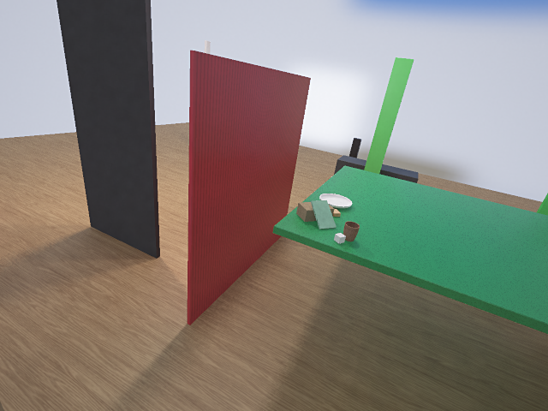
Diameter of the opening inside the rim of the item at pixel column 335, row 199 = 137 millimetres
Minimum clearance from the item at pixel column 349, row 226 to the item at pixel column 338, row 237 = 11 millimetres
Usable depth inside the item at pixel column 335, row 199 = 15 millimetres
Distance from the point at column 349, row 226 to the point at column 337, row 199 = 329 millimetres
